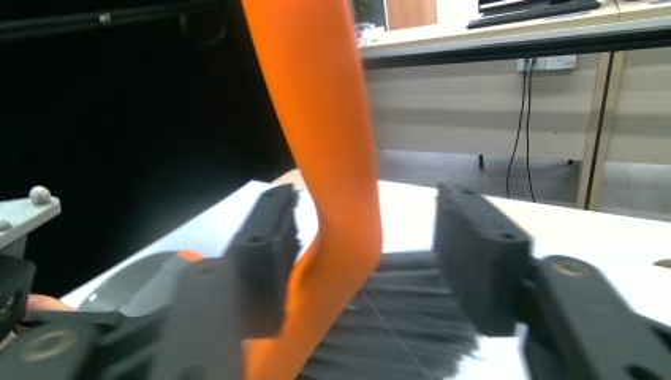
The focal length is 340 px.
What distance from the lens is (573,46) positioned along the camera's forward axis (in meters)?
0.79

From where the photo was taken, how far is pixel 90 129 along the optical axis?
102.8 centimetres

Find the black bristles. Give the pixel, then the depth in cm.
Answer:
(396,315), 28.7 cm

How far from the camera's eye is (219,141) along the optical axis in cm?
137.6

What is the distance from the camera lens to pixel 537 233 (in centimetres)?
36.6

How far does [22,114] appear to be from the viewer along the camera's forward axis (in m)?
0.91

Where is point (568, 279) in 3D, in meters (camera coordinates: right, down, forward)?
(0.044, 0.017, 0.063)

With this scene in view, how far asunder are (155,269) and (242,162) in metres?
1.11

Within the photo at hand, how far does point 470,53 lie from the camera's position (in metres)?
0.90

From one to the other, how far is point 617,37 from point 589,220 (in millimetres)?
625

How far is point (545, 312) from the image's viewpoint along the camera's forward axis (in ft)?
0.20

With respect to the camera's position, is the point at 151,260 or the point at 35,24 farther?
the point at 35,24

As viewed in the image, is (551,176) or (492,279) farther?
(551,176)

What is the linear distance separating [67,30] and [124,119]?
0.891 ft

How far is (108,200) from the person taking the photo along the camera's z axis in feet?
3.55

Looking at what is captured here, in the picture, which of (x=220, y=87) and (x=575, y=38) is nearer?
(x=575, y=38)

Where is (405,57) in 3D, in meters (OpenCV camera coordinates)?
(0.209, -0.387, 1.000)

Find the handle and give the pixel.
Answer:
[325, 159]

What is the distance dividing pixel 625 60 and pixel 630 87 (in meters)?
0.09
